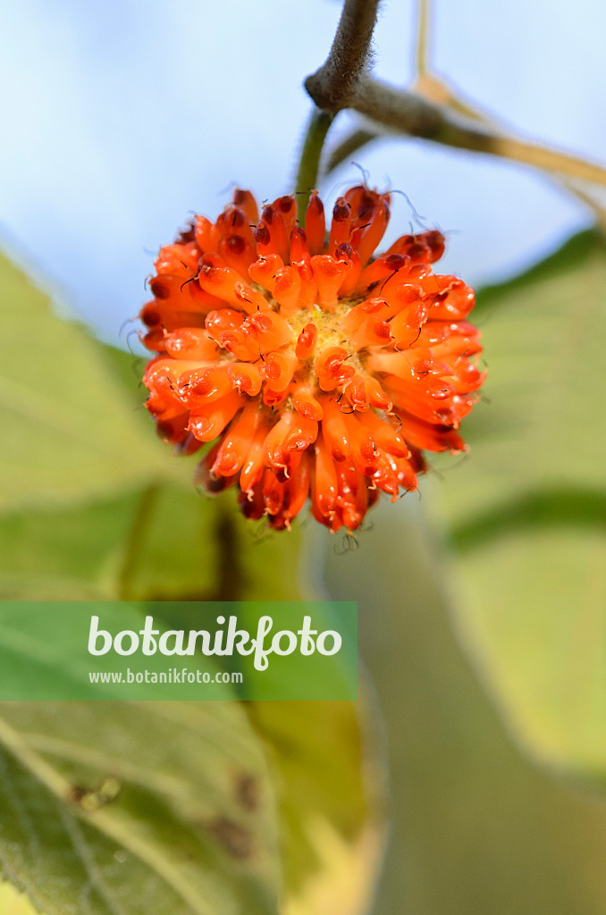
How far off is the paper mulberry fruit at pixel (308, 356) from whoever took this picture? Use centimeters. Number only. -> 8.3
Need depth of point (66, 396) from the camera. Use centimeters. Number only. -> 11.7
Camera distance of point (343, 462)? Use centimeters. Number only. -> 8.5
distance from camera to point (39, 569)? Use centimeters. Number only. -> 11.0
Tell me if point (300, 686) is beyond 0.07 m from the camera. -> yes
